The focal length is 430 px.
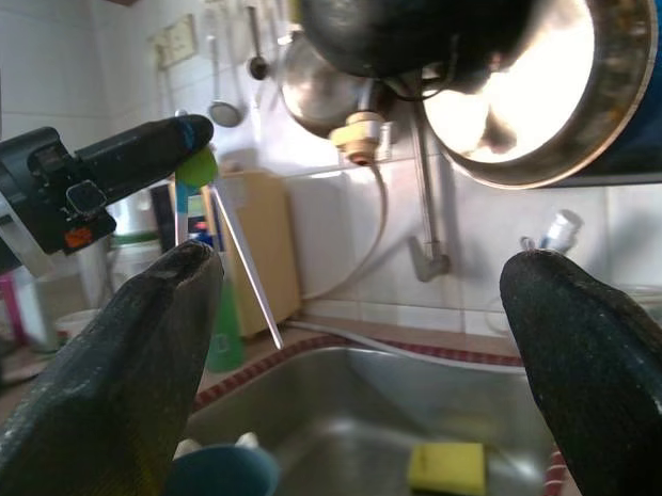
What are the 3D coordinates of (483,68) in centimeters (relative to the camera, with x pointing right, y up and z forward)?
(18.1, 21.4, 50.5)

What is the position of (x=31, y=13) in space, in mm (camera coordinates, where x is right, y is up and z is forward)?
(-680, 534, 958)

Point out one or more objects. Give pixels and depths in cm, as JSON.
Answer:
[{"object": "mug", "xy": [223, 477], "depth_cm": 26.7}]

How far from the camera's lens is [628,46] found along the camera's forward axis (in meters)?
0.415

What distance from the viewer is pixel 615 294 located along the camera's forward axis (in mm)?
73

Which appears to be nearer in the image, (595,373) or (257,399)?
(595,373)

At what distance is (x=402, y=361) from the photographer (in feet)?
2.069

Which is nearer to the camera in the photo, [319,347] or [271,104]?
[319,347]

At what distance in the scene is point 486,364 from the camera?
55.4 cm

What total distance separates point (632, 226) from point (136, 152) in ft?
1.787

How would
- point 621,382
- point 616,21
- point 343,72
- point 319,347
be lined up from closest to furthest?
point 621,382 < point 616,21 < point 343,72 < point 319,347

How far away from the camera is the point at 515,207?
1.914 feet

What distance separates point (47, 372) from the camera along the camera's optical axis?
56 millimetres

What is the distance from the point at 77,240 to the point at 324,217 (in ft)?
1.930

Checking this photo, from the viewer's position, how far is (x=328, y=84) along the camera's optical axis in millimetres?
592

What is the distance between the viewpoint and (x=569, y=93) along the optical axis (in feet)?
1.432

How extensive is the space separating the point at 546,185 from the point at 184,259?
567 mm

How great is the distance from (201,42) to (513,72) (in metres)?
0.649
